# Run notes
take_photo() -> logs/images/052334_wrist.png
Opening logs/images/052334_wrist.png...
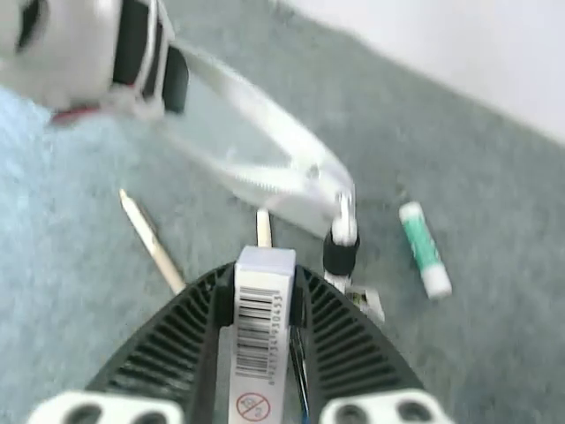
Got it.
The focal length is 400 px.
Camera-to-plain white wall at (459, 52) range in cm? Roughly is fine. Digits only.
41
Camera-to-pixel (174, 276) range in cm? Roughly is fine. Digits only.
34
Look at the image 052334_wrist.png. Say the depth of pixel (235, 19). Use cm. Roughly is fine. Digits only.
53
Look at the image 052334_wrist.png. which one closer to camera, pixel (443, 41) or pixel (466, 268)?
pixel (466, 268)
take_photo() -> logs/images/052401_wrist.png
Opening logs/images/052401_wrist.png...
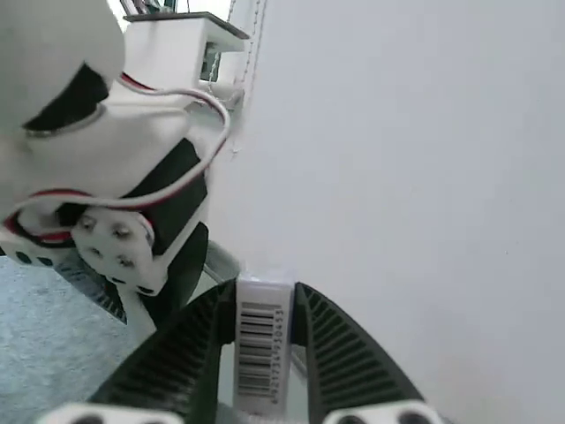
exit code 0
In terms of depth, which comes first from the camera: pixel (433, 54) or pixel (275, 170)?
pixel (433, 54)
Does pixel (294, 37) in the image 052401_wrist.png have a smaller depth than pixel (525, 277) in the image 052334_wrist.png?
No.
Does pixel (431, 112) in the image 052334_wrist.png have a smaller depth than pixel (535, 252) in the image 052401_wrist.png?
No.
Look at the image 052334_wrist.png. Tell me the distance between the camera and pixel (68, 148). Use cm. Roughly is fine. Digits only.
43
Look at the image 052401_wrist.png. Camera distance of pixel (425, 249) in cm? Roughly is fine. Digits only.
39
